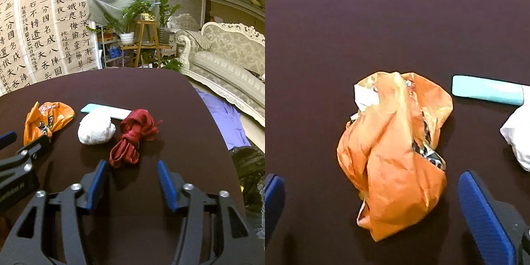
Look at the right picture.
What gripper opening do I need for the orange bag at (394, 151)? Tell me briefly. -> The span of the orange bag at (394, 151) from edge to edge is 0.048 m.
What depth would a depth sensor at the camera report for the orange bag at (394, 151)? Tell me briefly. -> The distance between the lens and the orange bag at (394, 151) is 0.101 m.
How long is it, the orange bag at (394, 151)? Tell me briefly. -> From one end to the other, the orange bag at (394, 151) is roughly 0.070 m.
